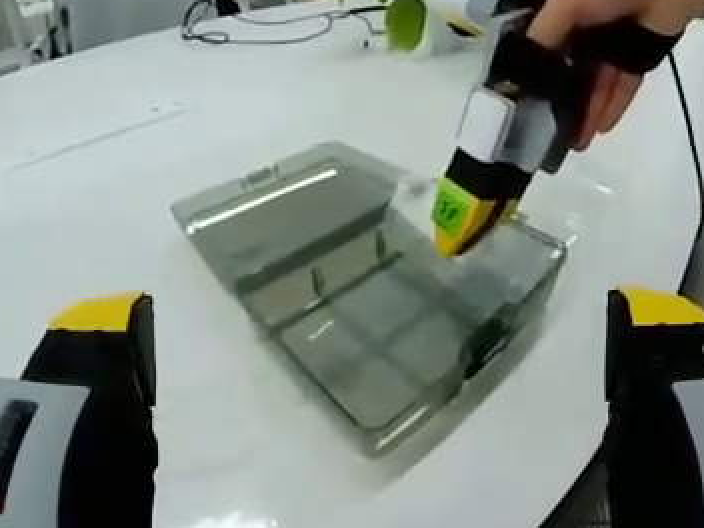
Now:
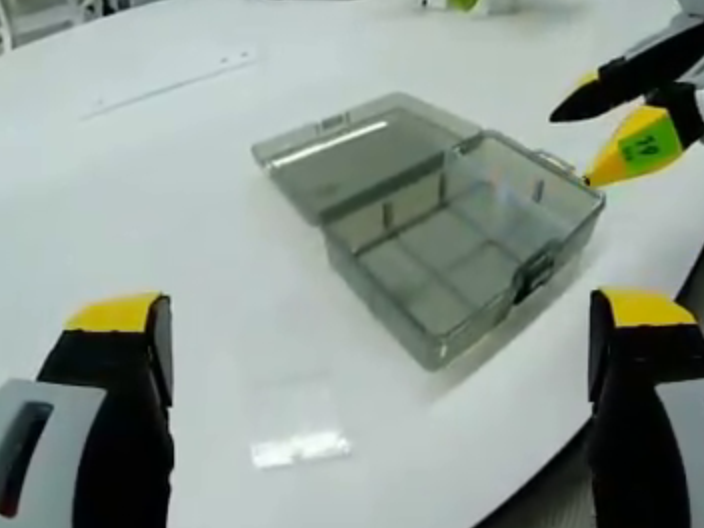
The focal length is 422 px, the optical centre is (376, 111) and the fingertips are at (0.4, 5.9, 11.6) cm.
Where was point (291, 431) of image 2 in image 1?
[219, 521]
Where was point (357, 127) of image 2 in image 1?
[285, 181]
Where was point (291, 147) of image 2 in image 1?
[214, 205]
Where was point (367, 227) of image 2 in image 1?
[290, 296]
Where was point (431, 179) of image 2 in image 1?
[367, 237]
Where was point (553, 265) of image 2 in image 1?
[508, 331]
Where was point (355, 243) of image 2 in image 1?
[274, 316]
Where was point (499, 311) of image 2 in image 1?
[448, 388]
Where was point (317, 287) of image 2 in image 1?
[237, 364]
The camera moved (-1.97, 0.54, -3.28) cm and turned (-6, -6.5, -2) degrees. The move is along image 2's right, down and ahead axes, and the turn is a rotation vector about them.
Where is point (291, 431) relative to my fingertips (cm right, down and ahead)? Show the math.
Match in image 1: (219, 521)
Lens distortion: too large to triangulate
Depth ≈ 16.9 cm
Right of the camera ≈ -4.4 cm
Down from the camera ≈ 16.5 cm
Offset = (right, down, depth) − fingertips = (-4.4, 16.5, 16.9) − (0.4, 5.9, 11.6) = (-4.8, 10.6, 5.3) cm
Between the fingers? no
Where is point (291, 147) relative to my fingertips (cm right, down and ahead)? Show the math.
Match in image 1: (214, 205)
Lens distortion: too large to triangulate
Depth ≈ 34.9 cm
Right of the camera ≈ -7.2 cm
Down from the camera ≈ 3.0 cm
Offset = (right, down, depth) − fingertips = (-7.2, 3.0, 34.9) − (0.4, 5.9, 11.6) = (-7.6, -2.9, 23.3) cm
Between the fingers? no
